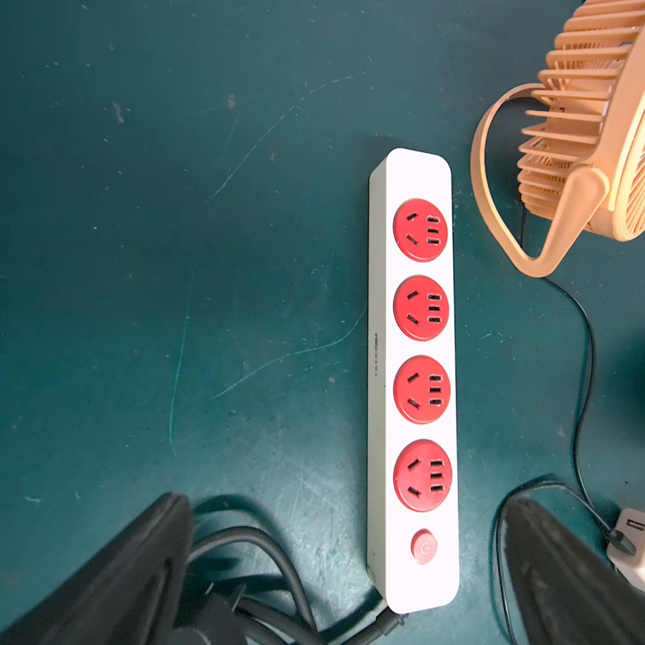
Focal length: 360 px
**Question:** If the red switch @ (x=424, y=543) were nudged slightly rightward in the image, would it get farther sideways from the orange desk fan @ (x=635, y=77)?
**Answer:** no

**Question:** Told to pick the object farther left in the photo, which should the robot choose: the red switch @ (x=424, y=543) or the orange desk fan @ (x=635, y=77)?
**Answer:** the red switch

